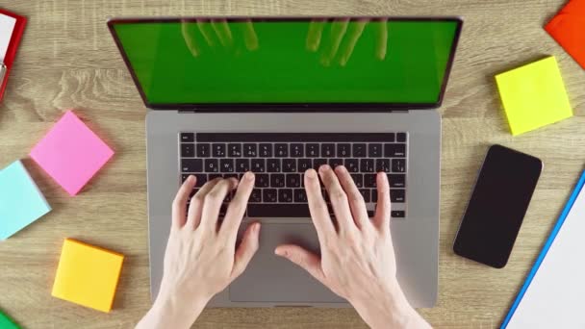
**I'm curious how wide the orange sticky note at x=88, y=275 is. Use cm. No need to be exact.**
8 cm.

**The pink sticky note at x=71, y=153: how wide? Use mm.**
80 mm.

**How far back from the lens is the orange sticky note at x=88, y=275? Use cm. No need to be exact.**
106 cm.

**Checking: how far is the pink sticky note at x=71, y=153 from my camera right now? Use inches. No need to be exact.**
42 in.

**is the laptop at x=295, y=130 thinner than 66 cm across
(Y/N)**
Y.

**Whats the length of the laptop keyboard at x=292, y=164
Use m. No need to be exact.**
0.27 m.

